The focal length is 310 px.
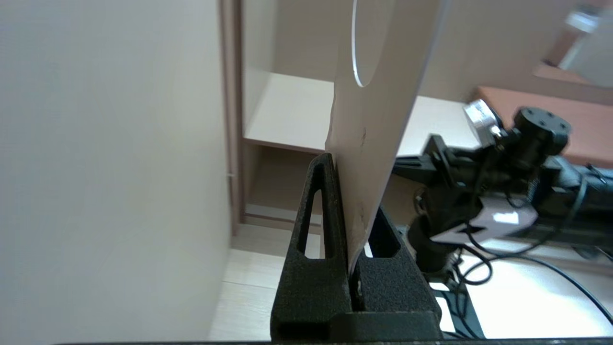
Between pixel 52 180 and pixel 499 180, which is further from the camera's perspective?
pixel 499 180

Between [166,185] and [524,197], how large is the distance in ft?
1.750

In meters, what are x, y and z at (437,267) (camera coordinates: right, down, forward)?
(0.205, 0.139, 0.490)

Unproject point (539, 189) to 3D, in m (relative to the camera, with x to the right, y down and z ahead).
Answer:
(0.292, 0.012, 0.387)

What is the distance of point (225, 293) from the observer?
3.361 feet

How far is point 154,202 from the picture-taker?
1.599 feet

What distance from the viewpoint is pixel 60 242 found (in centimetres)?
28.8

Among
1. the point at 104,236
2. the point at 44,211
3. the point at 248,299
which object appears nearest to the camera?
the point at 44,211

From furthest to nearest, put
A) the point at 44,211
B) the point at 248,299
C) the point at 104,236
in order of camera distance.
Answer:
the point at 248,299, the point at 104,236, the point at 44,211

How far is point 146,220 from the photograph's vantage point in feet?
1.534

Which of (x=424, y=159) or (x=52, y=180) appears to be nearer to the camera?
(x=52, y=180)

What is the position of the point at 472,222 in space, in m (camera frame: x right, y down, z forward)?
(0.223, 0.058, 0.416)

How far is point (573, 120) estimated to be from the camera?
3.432ft

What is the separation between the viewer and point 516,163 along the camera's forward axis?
36.2cm

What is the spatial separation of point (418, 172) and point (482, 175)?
74mm

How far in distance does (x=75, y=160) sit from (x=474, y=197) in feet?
1.458

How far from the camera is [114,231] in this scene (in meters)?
0.380

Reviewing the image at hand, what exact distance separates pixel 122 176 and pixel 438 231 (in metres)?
0.425

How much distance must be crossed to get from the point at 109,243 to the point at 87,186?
8.7cm

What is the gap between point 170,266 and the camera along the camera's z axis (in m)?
0.584

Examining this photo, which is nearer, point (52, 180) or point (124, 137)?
point (52, 180)

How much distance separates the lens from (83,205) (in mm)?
316

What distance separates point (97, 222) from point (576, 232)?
23.12 inches
